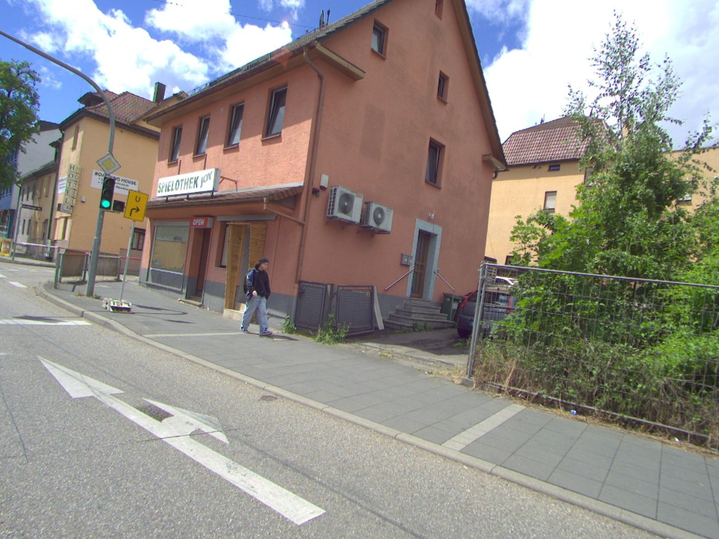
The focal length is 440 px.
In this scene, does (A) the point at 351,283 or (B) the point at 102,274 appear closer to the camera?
(A) the point at 351,283

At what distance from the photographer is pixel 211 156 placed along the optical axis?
47.1ft

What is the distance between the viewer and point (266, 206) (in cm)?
1009

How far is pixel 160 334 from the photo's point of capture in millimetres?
8339

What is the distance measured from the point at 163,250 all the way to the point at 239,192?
17.7 feet

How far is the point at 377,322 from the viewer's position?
41.7 feet

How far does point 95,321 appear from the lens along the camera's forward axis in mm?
8927

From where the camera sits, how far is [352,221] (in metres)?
11.2

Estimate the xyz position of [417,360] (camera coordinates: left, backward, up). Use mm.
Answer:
(-1145, -8709, -1732)

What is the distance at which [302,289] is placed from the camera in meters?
10.8

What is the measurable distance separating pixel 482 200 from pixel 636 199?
8.45 meters

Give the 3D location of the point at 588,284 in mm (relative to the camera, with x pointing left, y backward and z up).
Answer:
(-3596, -6856, -234)

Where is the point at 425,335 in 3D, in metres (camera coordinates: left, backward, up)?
(-1.81, -12.08, -1.74)

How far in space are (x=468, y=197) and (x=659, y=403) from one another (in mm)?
10896

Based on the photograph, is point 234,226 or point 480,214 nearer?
point 234,226

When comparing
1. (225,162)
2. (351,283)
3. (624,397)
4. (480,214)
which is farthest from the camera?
(480,214)

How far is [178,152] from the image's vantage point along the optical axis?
16872mm

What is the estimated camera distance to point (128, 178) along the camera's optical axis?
2755 centimetres

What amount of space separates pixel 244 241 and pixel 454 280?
23.9ft

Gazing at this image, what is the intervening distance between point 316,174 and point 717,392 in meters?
8.69

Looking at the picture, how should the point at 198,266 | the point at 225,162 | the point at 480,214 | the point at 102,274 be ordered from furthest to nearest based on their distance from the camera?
the point at 102,274 → the point at 480,214 → the point at 198,266 → the point at 225,162

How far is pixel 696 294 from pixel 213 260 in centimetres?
1173

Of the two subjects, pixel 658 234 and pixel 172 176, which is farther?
pixel 172 176
